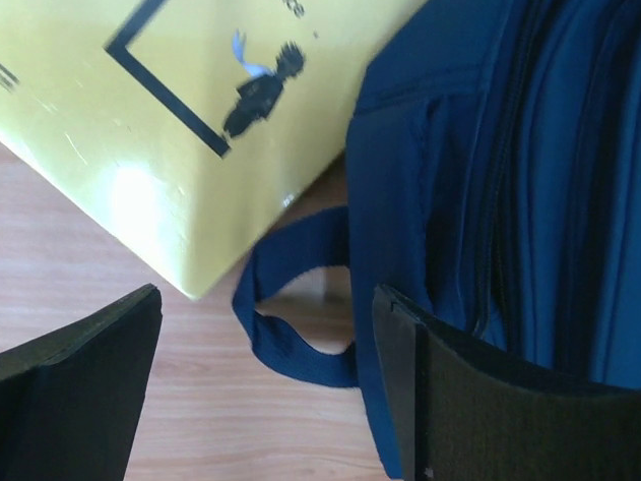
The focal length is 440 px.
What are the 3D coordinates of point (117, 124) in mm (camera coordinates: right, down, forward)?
(-80, -46, 165)

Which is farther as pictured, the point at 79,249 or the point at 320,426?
the point at 320,426

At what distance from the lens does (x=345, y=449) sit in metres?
0.231

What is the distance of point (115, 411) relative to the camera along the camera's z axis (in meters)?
0.104

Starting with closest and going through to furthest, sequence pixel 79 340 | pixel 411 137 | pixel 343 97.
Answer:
pixel 79 340 < pixel 411 137 < pixel 343 97

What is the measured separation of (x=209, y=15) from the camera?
0.528ft

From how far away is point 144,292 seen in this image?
0.425ft

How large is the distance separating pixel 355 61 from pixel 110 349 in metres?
0.137

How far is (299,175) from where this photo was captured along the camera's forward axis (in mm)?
182

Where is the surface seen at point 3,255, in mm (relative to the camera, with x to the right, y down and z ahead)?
(-141, 7, 182)

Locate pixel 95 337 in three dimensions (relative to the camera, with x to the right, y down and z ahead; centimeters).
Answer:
(-5.0, 2.1, 9.3)

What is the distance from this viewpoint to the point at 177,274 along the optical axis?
184 mm

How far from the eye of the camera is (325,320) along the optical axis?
0.212m

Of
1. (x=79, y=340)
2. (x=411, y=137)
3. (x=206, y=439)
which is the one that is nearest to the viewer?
(x=79, y=340)

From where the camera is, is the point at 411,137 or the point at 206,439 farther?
the point at 206,439

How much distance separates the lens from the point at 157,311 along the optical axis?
0.140m

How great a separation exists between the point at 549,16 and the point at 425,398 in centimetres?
13.3

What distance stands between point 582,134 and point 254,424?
190mm

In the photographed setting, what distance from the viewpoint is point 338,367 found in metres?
0.196

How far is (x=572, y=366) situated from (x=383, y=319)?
0.078 m

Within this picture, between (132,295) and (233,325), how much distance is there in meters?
0.085

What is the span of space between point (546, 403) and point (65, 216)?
0.192 metres

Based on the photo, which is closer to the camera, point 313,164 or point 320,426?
point 313,164
